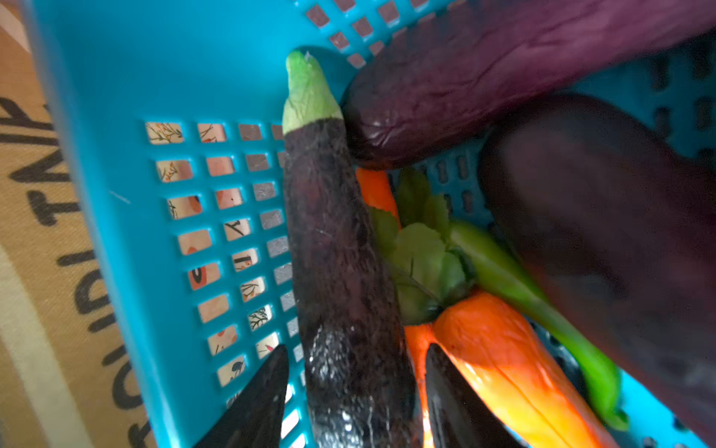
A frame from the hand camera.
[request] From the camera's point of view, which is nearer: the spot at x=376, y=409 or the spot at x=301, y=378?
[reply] The spot at x=376, y=409.
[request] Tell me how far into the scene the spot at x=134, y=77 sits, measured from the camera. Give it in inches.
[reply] 2.7 inches.
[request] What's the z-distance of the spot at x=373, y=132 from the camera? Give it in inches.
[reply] 3.6 inches.
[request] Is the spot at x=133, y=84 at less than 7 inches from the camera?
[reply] Yep.
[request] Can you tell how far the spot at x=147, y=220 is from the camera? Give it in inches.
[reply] 2.8 inches.
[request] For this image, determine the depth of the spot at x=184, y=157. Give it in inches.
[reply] 3.1 inches.
